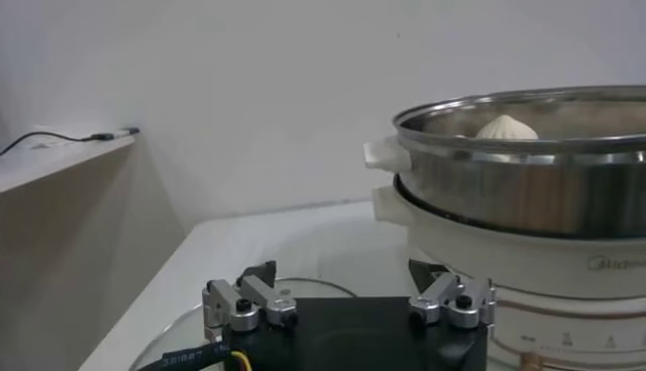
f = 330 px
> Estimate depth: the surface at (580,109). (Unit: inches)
Close to 16.2 inches.
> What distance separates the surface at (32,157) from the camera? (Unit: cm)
It's 55.1 centimetres away.
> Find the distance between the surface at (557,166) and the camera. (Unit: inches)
Depth: 8.7 inches.
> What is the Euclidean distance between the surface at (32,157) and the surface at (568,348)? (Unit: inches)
30.2 inches or so.
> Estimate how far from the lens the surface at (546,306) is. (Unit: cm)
Around 26.0 centimetres.
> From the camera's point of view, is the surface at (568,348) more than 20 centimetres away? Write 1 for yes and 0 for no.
1
